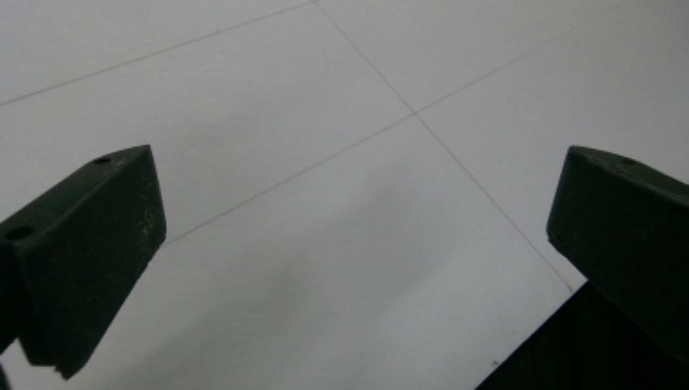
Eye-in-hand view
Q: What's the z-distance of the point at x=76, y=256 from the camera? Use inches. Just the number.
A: 2.3
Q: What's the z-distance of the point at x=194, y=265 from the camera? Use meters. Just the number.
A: 0.146
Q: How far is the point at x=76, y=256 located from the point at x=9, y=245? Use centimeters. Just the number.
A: 1.0
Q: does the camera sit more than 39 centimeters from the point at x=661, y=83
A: Nope
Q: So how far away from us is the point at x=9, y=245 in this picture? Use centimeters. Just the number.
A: 4.9
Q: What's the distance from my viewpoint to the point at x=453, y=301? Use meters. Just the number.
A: 0.158
